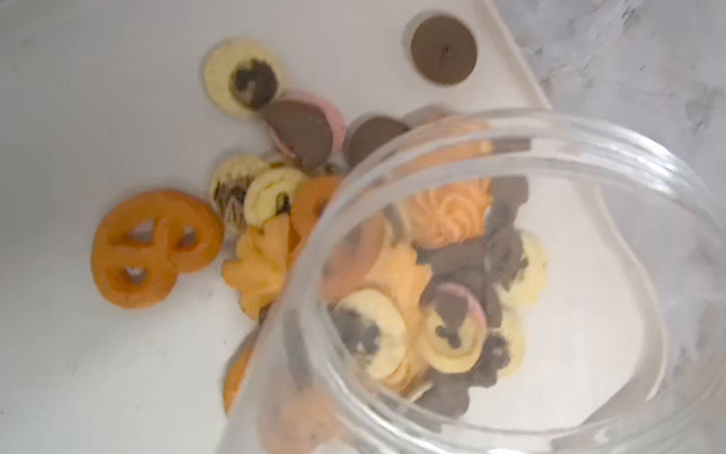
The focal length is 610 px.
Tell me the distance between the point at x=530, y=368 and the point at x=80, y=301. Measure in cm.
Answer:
18.0 cm
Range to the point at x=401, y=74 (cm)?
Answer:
28.1 cm
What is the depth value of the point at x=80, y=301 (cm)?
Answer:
26.8 cm
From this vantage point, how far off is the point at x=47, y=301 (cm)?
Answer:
26.7 cm
